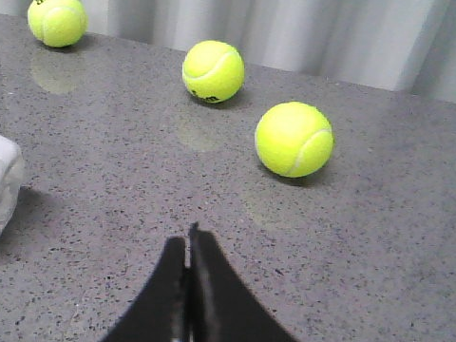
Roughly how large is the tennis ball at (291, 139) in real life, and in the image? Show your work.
Physical size ≈ 6.6 cm
Endpoints: (255, 139), (332, 139)
Apparent size = 332 − 255 = 77 px
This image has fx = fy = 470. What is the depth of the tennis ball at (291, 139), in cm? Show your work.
Distance from the camera = focal length × physical size ÷ apparent size = 470 × 6.6 ÷ 77 = 40.3 cm
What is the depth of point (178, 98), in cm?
52.1
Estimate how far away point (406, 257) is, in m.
0.360
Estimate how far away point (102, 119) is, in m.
0.462
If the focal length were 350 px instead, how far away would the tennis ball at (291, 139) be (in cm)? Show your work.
Distance from the camera = focal length × physical size ÷ apparent size = 350 × 6.6 ÷ 77 = 30.0 cm
